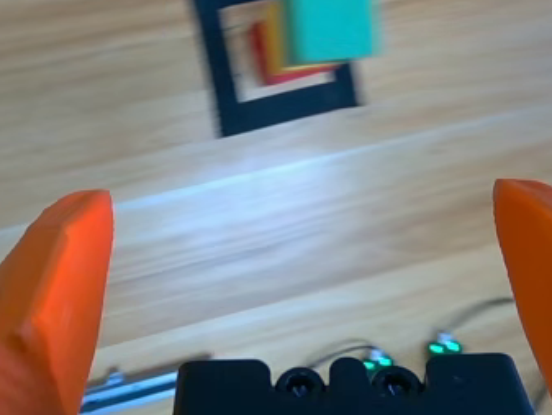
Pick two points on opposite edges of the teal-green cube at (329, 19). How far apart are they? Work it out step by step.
Actual size ≈ 4.9 cm
Endpoints: (285, 23), (376, 15)
Size in pixels = √((376 − 285)² + (23 − 15)²) = 91 px
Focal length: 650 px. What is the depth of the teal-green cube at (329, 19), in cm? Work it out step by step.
Depth = focal length × actual size / size in pixels = 650 × 4.9 / 91 = 35.0 cm
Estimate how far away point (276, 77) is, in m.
0.403
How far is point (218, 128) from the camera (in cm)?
41.6
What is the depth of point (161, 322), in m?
0.425
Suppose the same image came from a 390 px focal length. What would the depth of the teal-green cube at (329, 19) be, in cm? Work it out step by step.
Depth = focal length × actual size / size in pixels = 390 × 4.9 / 91 = 21.0 cm
